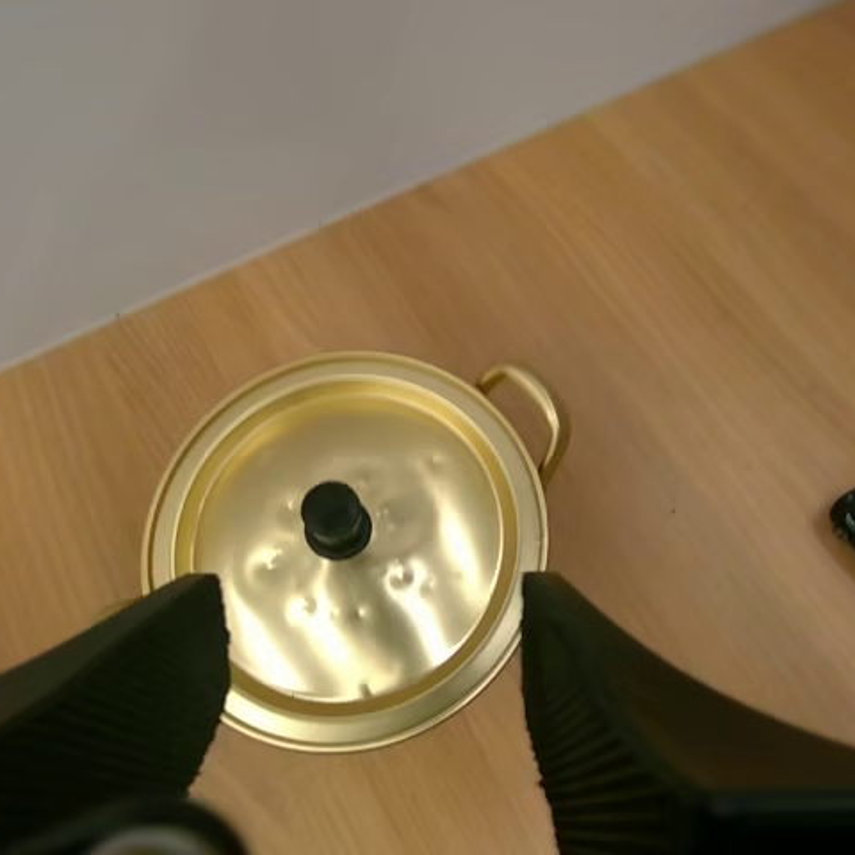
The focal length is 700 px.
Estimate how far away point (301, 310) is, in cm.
42.6
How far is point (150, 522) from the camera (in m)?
0.294
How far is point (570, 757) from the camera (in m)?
0.085
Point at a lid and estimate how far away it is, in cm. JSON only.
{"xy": [358, 497], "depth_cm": 27.1}
